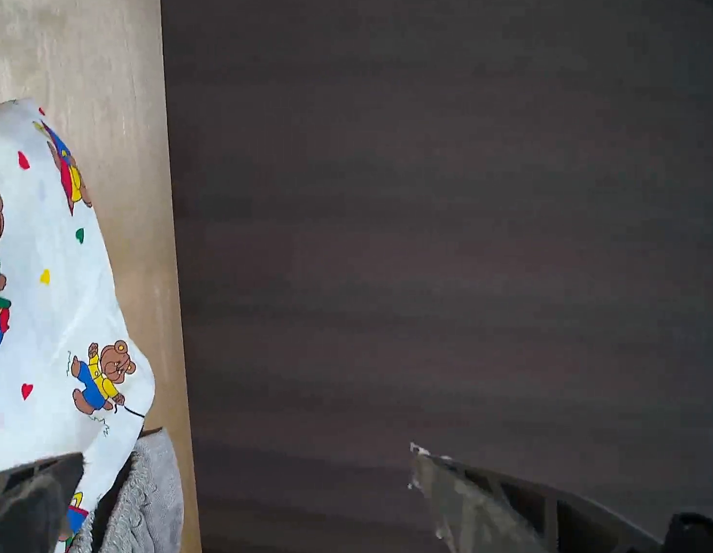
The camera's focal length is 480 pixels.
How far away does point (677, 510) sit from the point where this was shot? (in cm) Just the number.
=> 108.8
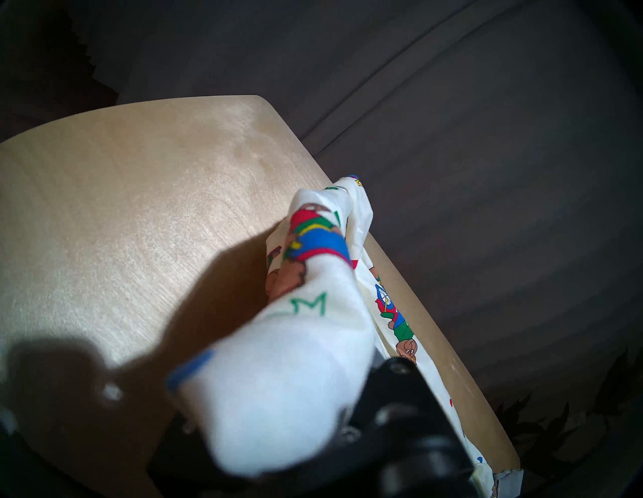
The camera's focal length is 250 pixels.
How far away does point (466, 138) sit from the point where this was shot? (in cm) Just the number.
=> 64.6
